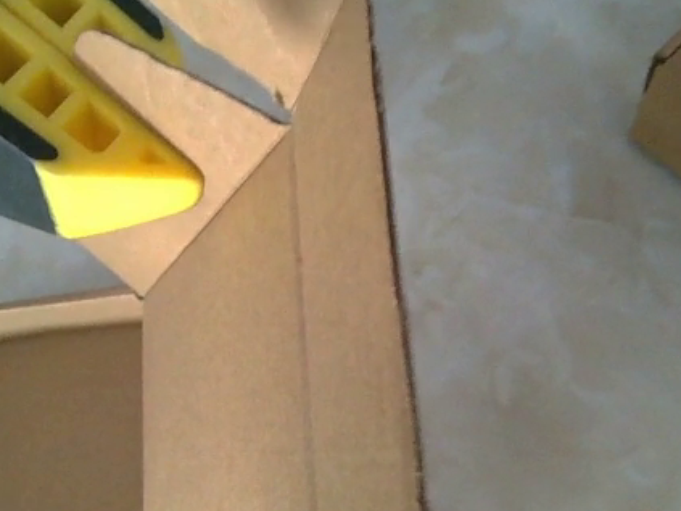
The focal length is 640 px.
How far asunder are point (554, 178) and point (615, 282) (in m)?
0.06

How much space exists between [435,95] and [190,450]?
223 millimetres

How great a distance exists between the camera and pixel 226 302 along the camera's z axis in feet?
0.53

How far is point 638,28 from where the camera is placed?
0.31 metres

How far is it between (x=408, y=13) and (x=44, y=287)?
0.25m

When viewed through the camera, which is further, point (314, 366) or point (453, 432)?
point (453, 432)

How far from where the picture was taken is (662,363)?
0.841 feet

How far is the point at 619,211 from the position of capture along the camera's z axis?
0.927 feet

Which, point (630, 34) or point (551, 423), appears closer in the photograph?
point (551, 423)

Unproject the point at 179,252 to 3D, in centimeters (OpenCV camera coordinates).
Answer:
(-5.0, -0.1, 19.7)

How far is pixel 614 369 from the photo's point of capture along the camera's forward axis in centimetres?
26.0

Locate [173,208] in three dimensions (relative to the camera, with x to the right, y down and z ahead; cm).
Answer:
(-4.4, -1.2, 16.8)

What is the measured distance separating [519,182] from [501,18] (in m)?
0.09

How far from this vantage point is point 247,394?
146mm

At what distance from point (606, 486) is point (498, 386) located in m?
0.06

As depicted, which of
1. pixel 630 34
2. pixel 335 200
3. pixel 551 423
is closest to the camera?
pixel 335 200

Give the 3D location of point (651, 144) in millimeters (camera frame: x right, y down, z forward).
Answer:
(137, -49, 282)

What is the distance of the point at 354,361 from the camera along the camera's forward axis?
9.7 centimetres

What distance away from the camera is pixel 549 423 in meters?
0.26

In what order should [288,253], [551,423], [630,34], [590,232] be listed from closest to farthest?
[288,253]
[551,423]
[590,232]
[630,34]

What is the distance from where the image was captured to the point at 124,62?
144mm

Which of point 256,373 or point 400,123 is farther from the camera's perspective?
point 400,123

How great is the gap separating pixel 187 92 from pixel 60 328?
8.47 inches
